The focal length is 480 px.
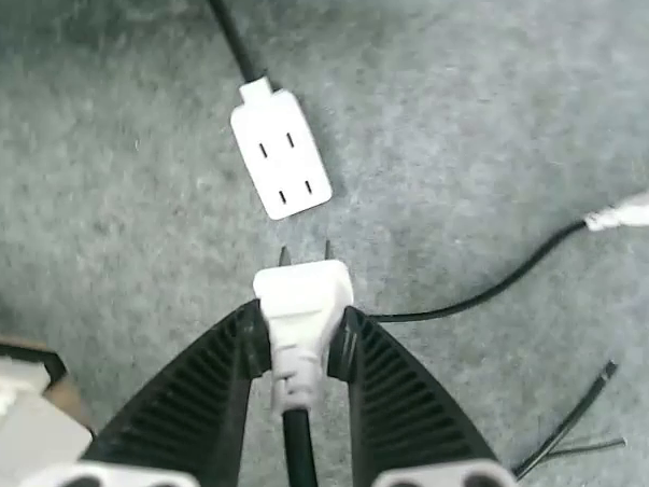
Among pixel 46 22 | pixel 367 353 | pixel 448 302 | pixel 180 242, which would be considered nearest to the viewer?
pixel 367 353

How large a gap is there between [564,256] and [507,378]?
7.9 cm

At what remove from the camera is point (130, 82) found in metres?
0.207

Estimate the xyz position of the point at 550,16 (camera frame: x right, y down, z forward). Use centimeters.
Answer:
(10.0, -10.0, 21.4)

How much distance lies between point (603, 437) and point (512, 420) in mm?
66

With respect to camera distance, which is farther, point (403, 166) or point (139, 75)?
point (403, 166)

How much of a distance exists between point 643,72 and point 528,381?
0.174m

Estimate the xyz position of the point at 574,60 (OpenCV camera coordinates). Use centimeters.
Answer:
(11.4, -8.4, 22.1)

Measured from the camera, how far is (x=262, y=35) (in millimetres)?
206

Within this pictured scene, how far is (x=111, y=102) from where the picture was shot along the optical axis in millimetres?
210

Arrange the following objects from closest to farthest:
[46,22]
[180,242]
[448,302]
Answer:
[46,22], [180,242], [448,302]

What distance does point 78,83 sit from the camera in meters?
0.206

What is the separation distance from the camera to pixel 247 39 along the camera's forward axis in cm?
20.6

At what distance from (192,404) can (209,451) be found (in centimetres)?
1.1

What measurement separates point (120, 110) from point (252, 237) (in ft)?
0.262

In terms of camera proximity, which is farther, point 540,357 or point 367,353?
point 540,357

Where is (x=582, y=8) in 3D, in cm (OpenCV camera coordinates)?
(11.5, -10.4, 21.4)

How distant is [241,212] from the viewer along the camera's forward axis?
0.232 m

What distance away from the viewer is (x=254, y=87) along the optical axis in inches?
7.92

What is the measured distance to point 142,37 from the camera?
20.2cm

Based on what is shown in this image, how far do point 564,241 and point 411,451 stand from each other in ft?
0.682

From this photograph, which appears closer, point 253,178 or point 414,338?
point 253,178

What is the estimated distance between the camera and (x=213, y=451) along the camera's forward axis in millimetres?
83
